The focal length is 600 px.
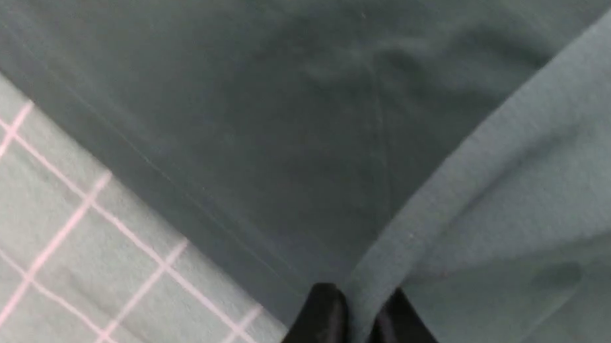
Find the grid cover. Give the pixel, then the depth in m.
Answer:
(16, 231), 0.250 m

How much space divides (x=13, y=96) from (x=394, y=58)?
143 mm

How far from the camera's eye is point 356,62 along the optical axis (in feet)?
0.642

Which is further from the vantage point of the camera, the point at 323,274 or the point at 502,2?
the point at 323,274

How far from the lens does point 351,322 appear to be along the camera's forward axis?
107 mm

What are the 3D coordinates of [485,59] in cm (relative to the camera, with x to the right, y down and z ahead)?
(5.7, -3.6, 18.6)

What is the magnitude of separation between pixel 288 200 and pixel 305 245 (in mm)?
18

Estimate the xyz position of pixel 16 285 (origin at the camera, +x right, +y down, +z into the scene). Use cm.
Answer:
(-12.0, 4.8, 25.8)

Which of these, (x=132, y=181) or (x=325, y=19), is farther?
(x=132, y=181)

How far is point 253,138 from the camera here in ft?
0.694

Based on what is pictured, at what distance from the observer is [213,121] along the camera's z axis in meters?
0.213

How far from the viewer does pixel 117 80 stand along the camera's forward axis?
21.6 cm

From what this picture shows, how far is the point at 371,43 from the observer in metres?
0.193

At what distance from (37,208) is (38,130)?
0.032 meters

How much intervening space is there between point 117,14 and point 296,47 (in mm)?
63

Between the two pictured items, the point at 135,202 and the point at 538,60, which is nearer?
the point at 538,60

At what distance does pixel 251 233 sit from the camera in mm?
224

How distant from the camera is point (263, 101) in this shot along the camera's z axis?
8.13 inches
